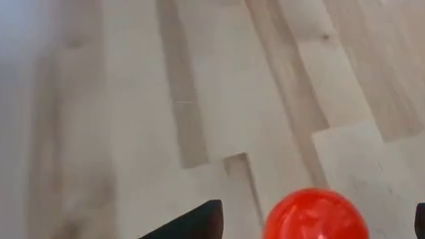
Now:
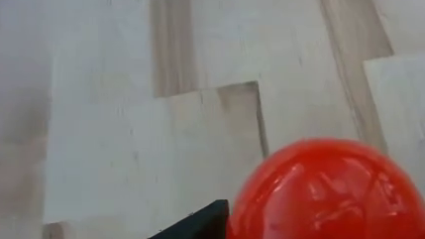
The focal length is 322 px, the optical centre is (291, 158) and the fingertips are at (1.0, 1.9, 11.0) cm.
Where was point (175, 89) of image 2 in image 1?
[195, 162]
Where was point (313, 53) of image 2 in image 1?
[279, 131]
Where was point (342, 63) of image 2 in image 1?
[297, 136]
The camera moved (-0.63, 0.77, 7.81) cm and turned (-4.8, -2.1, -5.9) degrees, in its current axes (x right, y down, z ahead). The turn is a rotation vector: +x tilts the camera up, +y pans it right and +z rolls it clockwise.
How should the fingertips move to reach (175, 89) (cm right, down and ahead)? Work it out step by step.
Same point in image 1: (195, 162)
Lens distortion: small
With the camera's turn undone = (195, 162) rotated by (4.8, 2.1, 5.9) degrees = (209, 126)
Parallax in y = 126 - 89 = 37 px
Pixels from centre = 126 - 158 = -32 px
Depth = (focal length * move down - pixels from centre * move ahead) / parallax = (322 * 0.77 - (-32) * 7.81) / 37 = (247.94 - (-249.92)) / 37 = 497.86 / 37 = 13.5 cm
Right of the camera = (x - centre x) * depth / focal length = (175 - 291) * 13.5 / 322 = -4.9 cm
Down from the camera = (y - centre y) * depth / focal length = (89 - 158) * 13.5 / 322 = -2.9 cm
Offset = (right, down, depth) - fingertips = (-4.9, -2.9, 13.5) - (1.0, 1.9, 11.0) = (-5.9, -4.8, 2.5) cm
Between the fingers? no
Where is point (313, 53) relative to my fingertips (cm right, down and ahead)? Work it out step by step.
Same point in image 1: (279, 131)
Lens distortion: small
With the camera's turn undone = (279, 131) rotated by (4.8, 2.1, 5.9) degrees = (295, 103)
Parallax in y = 103 - 53 = 50 px
Pixels from centre = 103 - 158 = -55 px
Depth = (focal length * move down - pixels from centre * move ahead) / parallax = (322 * 0.77 - (-55) * 7.81) / 50 = (247.94 - (-429.55)) / 50 = 677.49 / 50 = 13.5 cm
Right of the camera = (x - centre x) * depth / focal length = (313 - 291) * 13.5 / 322 = 0.9 cm
Down from the camera = (y - centre y) * depth / focal length = (53 - 158) * 13.5 / 322 = -4.4 cm
Offset = (right, down, depth) - fingertips = (0.9, -4.4, 13.5) - (1.0, 1.9, 11.0) = (-0.1, -6.3, 2.5) cm
Between the fingers? no
